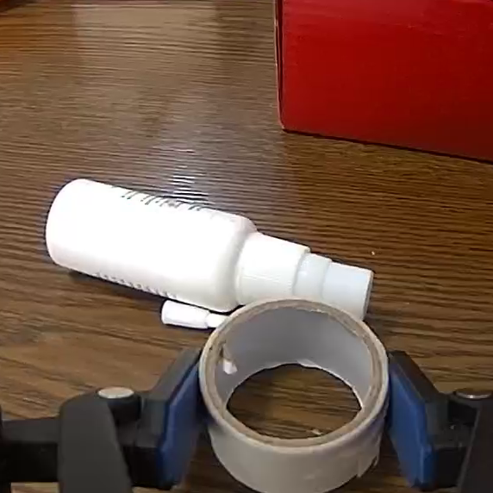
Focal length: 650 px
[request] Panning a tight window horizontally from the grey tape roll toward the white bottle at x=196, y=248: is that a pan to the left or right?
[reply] Left
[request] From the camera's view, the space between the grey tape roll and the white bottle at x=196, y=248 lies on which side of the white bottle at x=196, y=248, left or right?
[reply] Right
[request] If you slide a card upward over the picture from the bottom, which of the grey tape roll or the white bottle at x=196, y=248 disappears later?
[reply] The white bottle
